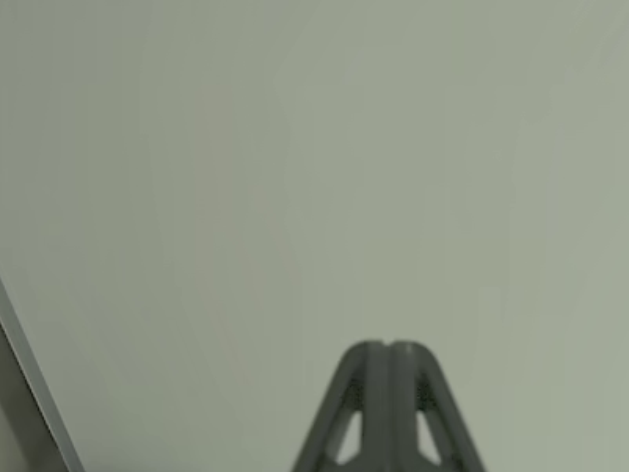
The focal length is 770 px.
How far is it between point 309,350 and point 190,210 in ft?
0.572

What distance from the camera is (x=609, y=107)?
559mm

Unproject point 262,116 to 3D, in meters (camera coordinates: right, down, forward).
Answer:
(-0.038, -0.092, 0.617)

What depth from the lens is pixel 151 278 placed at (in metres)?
0.712

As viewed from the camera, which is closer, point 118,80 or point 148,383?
point 118,80

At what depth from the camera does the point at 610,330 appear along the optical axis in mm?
654

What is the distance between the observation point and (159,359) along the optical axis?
762 mm

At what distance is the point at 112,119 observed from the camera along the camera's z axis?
63.8 centimetres

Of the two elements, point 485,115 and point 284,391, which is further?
point 284,391

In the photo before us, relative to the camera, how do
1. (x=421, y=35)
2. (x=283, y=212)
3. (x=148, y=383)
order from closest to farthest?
(x=421, y=35)
(x=283, y=212)
(x=148, y=383)

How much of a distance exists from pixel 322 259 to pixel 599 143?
0.809 feet

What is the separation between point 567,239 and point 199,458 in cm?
45.8

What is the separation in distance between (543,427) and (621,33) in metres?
0.376

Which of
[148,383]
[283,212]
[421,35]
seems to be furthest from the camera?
[148,383]

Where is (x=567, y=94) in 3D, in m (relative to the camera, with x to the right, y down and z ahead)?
(0.185, -0.103, 0.563)

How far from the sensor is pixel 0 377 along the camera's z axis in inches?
34.14

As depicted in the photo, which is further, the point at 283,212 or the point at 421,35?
the point at 283,212

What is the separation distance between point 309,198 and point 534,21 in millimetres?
221

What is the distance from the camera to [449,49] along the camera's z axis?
56.6 cm

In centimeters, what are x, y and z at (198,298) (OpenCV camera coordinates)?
(-10.5, 5.8, 71.6)

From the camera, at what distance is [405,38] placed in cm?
56.8

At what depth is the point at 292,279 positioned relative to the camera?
2.262 feet
